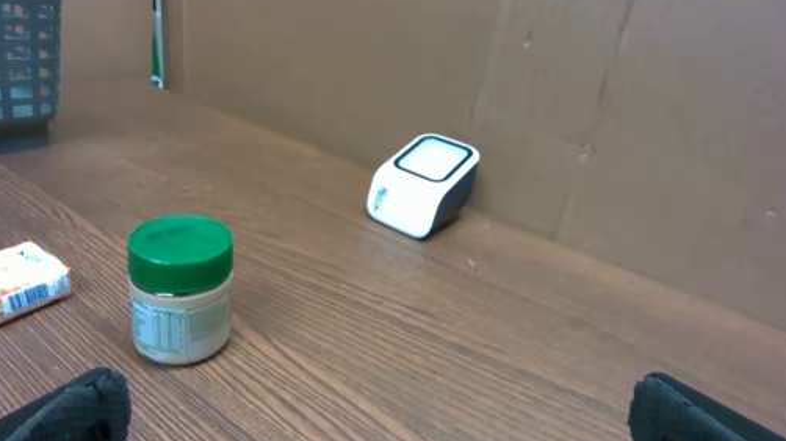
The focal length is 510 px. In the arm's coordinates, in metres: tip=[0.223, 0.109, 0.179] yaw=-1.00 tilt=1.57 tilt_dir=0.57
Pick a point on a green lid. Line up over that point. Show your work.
Green lid: pixel (179, 244)
Going straight down, the gripper lands: below the image
Gap right in the image ≈ -0.122 m
Gap up in the image ≈ 0.217 m
Image right, in the arm's axes = (cos(yaw), sin(yaw)) = (cos(-1.00), sin(-1.00)) = (0.540, -0.841)
Image up, in the arm's axes = (-sin(yaw), cos(yaw)) = (0.841, 0.540)
Move = gap right · image right + gap up · image up = -0.122 · (0.540, -0.841) + 0.217 · (0.841, 0.540) = (0.117, 0.220) m
Target = tip + move = (0.223, 0.109) + (0.117, 0.220) = (0.340, 0.329) m
Length of the move = √(0.117² + 0.220²) = 0.249 m
Lined up to begin with (within 0.02 m)? 0.249 ≥ 0.02, so no
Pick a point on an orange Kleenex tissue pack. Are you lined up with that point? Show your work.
Orange Kleenex tissue pack: pixel (0, 285)
Going straight down, the gripper lands: below the image
Gap right in the image ≈ -0.250 m
Gap up in the image ≈ 0.226 m
Image right, in the arm's axes = (cos(yaw), sin(yaw)) = (cos(-1.00), sin(-1.00)) = (0.540, -0.841)
Image up, in the arm's axes = (-sin(yaw), cos(yaw)) = (0.841, 0.540)
Move = gap right · image right + gap up · image up = -0.250 · (0.540, -0.841) + 0.226 · (0.841, 0.540) = (0.055, 0.332) m
Target = tip + move = (0.223, 0.109) + (0.055, 0.332) = (0.278, 0.441) m
Length of the move = √(0.055² + 0.332²) = 0.337 m
Lined up (within 0.02 m)? 0.337 ≥ 0.02, so no
